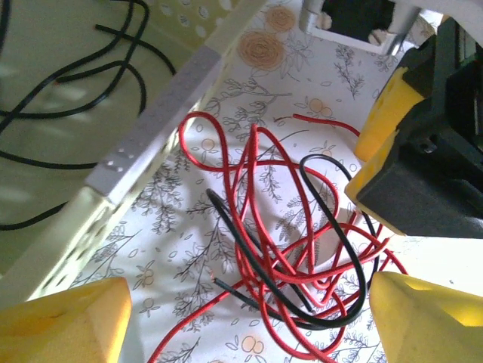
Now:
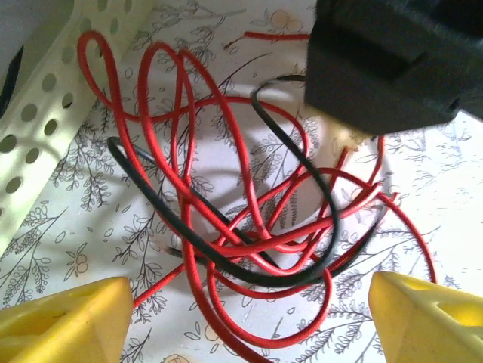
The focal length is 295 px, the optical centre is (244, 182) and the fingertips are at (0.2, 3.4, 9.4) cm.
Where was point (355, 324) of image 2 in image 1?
[355, 349]
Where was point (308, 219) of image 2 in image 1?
[326, 263]
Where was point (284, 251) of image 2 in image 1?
[316, 286]
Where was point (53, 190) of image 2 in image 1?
[131, 214]
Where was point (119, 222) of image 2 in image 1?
[182, 247]
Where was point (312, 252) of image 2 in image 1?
[333, 290]
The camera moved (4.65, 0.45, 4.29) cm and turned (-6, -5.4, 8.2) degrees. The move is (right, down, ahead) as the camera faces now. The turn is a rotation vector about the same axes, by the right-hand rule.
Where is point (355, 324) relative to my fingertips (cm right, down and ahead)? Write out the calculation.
Same point in image 1: (355, 349)
Lens distortion: small
Without the rotation = (355, 349) rotated by (6, 5.4, -8.2) degrees = (402, 298)
Parallax in x = 402 - 355 = 47 px
Pixels from centre = 402 - 244 = 158 px
Depth = (focal length * move right - pixels from centre * move ahead) / parallax = (295 * 4.65 - 158 * 4.29) / 47 = (1371.75 - 677.82) / 47 = 693.93 / 47 = 14.8 cm
Right of the camera = (x - centre x) * depth / focal length = (355 - 244) * 14.8 / 295 = 5.6 cm
Down from the camera = (y - centre y) * depth / focal length = (324 - 182) * 14.8 / 295 = 7.1 cm
Offset = (right, down, depth) - fingertips = (5.6, 7.1, 14.8) - (0.2, 3.4, 9.4) = (5.4, 3.7, 5.4) cm
If I closed now, would that point be between the fingertips? no
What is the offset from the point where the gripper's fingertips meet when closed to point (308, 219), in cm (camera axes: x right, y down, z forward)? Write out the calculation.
Same point in image 1: (326, 263)
Lens distortion: small
Without the rotation = (326, 263) rotated by (6, 5.4, -8.2) degrees = (363, 218)
Parallax in x = 363 - 308 = 55 px
Pixels from centre = 363 - 244 = 119 px
Depth = (focal length * move right - pixels from centre * move ahead) / parallax = (295 * 4.65 - 119 * 4.29) / 55 = (1371.75 - 510.51) / 55 = 861.24 / 55 = 15.7 cm
Right of the camera = (x - centre x) * depth / focal length = (308 - 244) * 15.7 / 295 = 3.4 cm
Down from the camera = (y - centre y) * depth / focal length = (219 - 182) * 15.7 / 295 = 2.0 cm
Offset = (right, down, depth) - fingertips = (3.4, 2.0, 15.7) - (0.2, 3.4, 9.4) = (3.2, -1.4, 6.3) cm
If I closed now, would that point be between the fingertips? no
